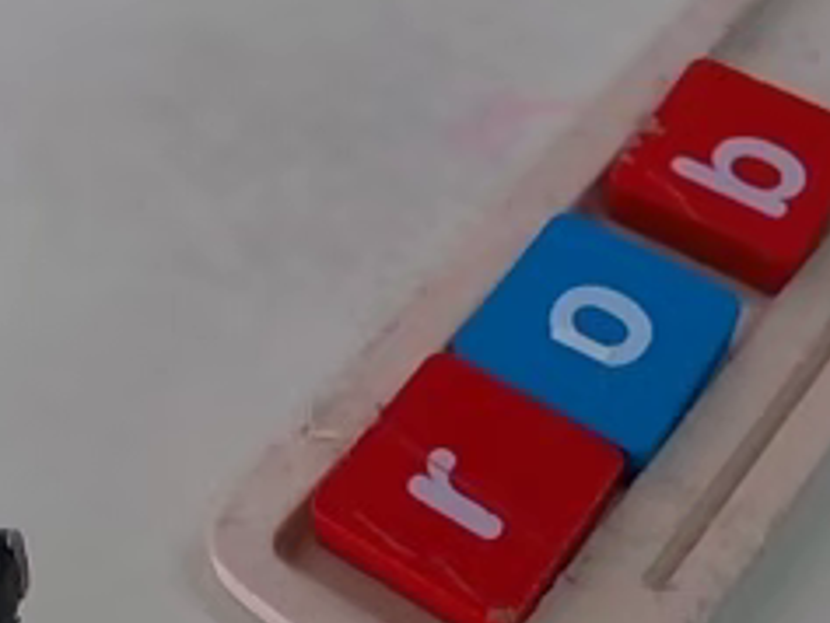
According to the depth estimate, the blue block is 7.4 in from the camera.
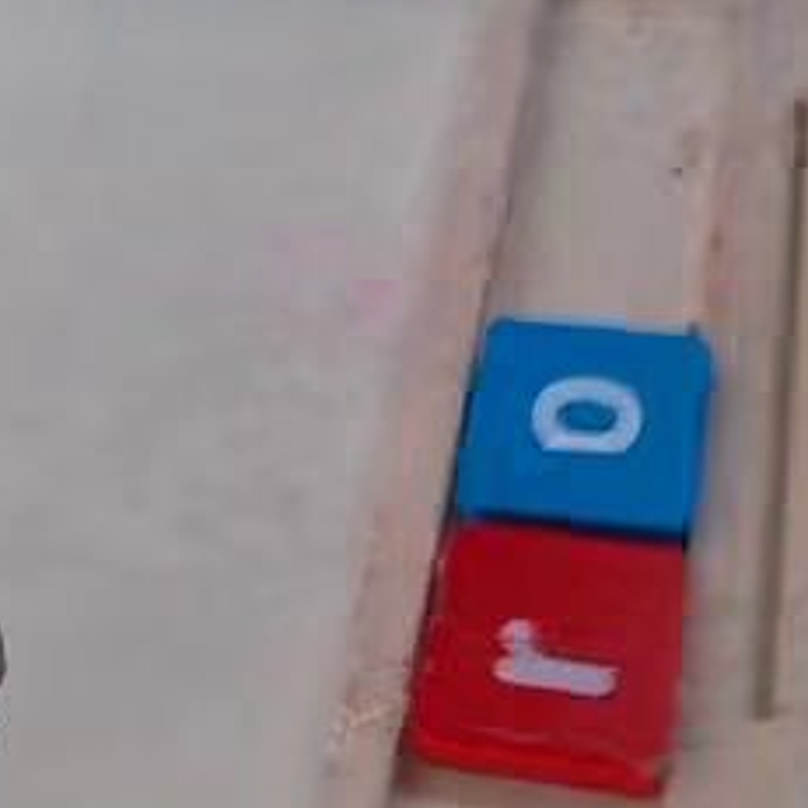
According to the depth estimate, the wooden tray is 8.3 in from the camera.
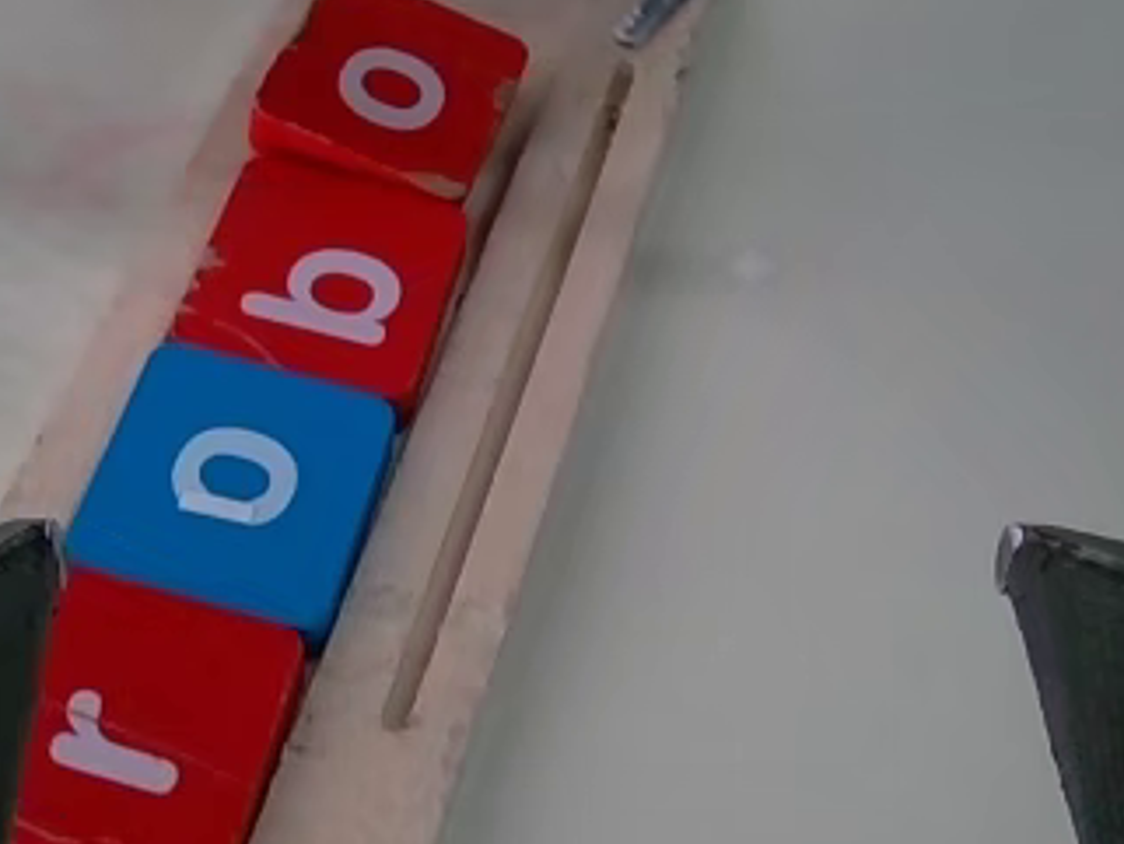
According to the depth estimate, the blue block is 6.2 in from the camera.
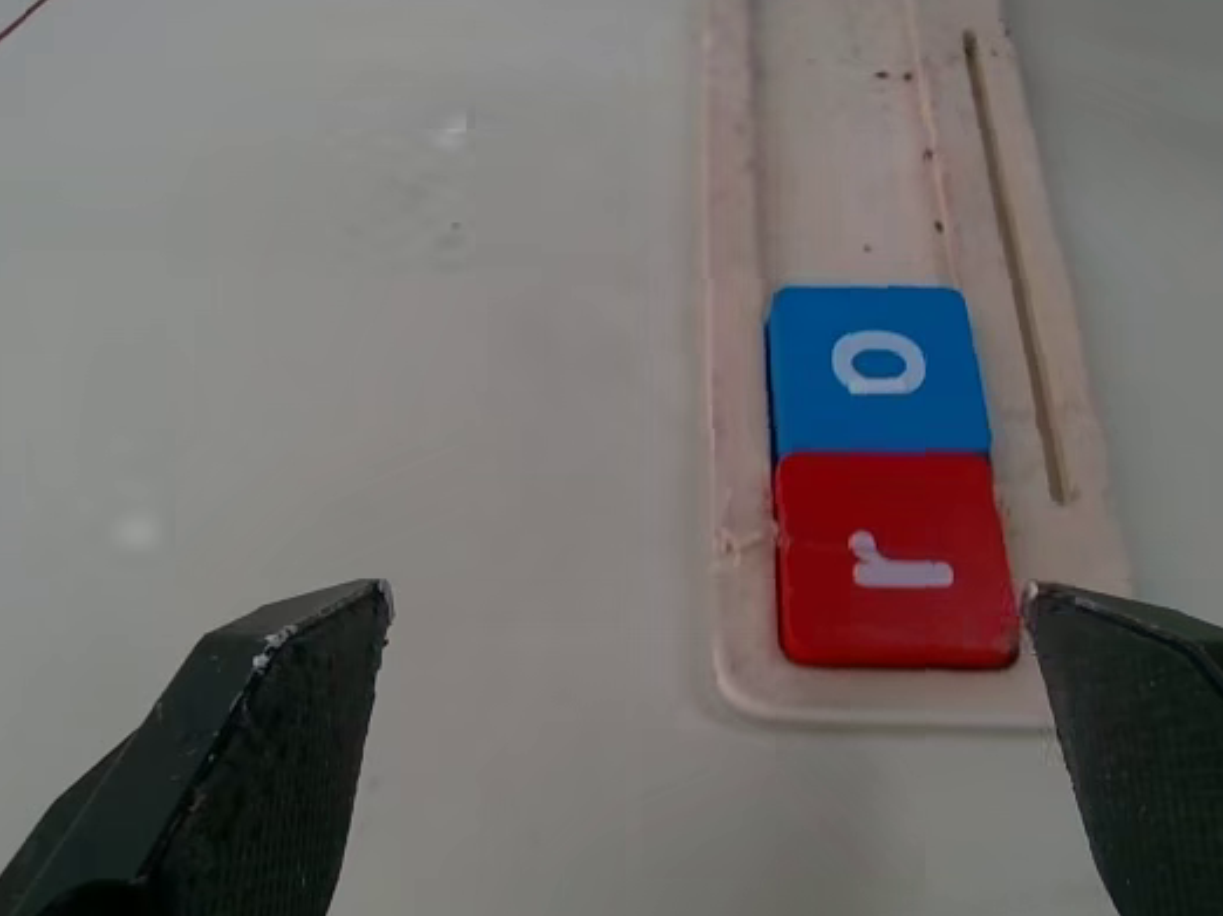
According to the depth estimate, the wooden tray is 6.7 in from the camera.
